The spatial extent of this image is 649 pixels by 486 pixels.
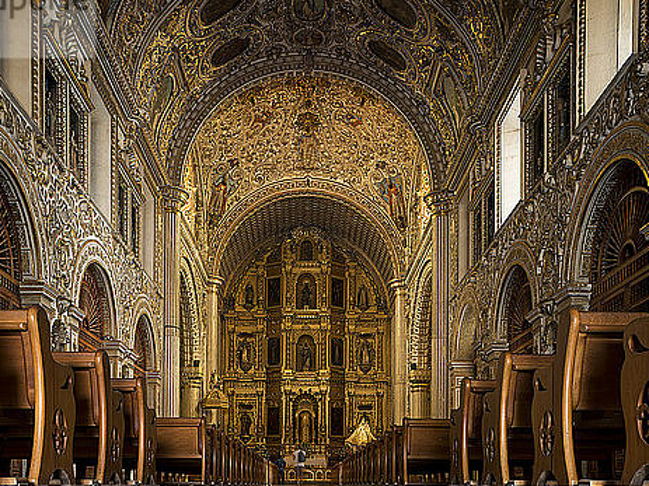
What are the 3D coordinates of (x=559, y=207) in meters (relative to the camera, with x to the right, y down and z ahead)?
(2.98, -0.44, 12.04)

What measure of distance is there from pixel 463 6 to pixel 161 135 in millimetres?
7226

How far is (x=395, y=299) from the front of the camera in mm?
32765

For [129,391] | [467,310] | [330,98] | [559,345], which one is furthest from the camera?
[330,98]

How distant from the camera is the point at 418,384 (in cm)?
2982

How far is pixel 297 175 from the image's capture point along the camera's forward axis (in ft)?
100

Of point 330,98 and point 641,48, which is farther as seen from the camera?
point 330,98

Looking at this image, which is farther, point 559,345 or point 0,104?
point 0,104

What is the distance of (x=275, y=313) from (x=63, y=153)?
988 inches

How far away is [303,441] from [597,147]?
27.6 metres

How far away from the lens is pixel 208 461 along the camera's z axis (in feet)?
45.0

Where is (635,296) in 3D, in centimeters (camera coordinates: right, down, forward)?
(324, 55, 995)

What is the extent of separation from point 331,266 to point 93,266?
23.2m

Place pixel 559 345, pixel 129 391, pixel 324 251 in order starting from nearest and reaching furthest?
pixel 559 345, pixel 129 391, pixel 324 251

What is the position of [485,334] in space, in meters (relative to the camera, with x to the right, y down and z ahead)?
(2.95, 1.67, 17.41)

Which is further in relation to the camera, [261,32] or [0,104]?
[261,32]

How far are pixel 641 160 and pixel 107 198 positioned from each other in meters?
9.08

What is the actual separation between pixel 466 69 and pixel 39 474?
1460 centimetres

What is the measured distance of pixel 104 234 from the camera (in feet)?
49.5

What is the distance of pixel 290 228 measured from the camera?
37.1m

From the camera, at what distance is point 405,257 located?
99.8 ft

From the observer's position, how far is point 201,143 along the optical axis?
27.0 metres

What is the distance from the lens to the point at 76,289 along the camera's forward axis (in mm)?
13214
